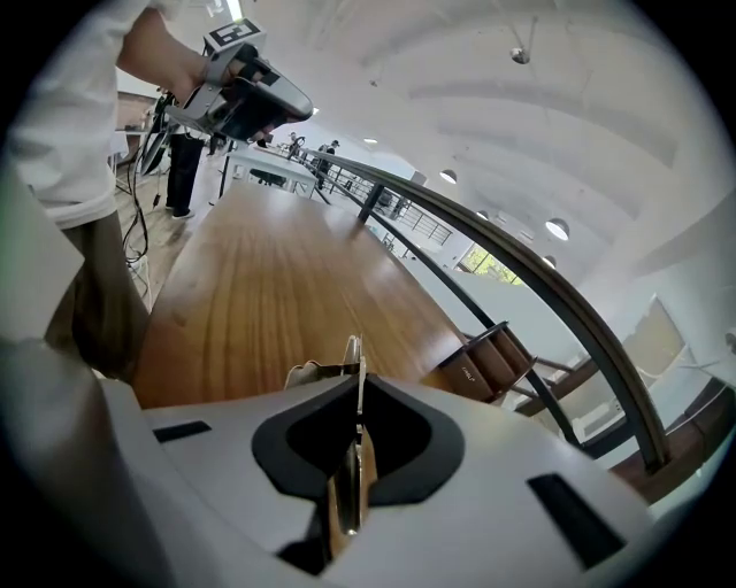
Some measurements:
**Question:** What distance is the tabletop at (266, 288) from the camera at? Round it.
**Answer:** 23 centimetres

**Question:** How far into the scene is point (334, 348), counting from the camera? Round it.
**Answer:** 22 centimetres

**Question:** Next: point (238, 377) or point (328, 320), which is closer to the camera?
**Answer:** point (238, 377)

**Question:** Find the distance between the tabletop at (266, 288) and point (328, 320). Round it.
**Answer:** 10 centimetres

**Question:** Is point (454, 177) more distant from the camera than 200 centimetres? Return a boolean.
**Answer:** true

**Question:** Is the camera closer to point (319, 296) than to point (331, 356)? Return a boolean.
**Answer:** false

